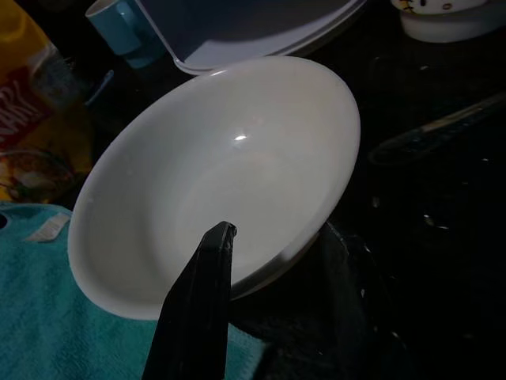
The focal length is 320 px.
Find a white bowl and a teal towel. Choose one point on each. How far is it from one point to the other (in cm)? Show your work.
White bowl: at (213, 181), depth ≈ 19.5 cm
Teal towel: at (47, 332), depth ≈ 18.3 cm
Offset across the image ≈ 12.8 cm
Depth offset = 19.5 − 18.3 = 1.2 cm
Total distance = √(offset across the image² + depth offset²) = √(12.8² + 1.2²) = 12.9 cm
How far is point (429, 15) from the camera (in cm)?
20.8
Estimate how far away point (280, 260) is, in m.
0.103
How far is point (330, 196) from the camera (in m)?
0.107
